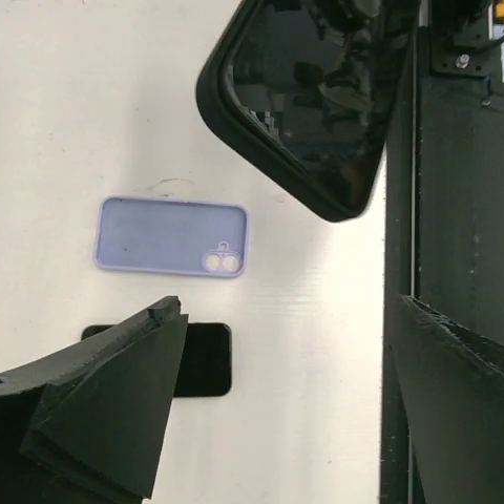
Operator: how far is the phone near (204, 375) off the gripper centerline, left or right, in centimeters? Use a full sentence.
Robot: Lining my fingers up with the phone near (204, 375) takes a sideways move of 8.4cm left.
Operator: Which direction and how far sideways to align the fingertips with the lilac case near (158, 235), in centimeters? Use a full sentence.
Robot: The side offset from the fingertips to the lilac case works out to 13.8cm left.
Operator: If the gripper moves 41cm in the direction it points, is it still short of the lilac case, or not? Answer yes or no.
Robot: no
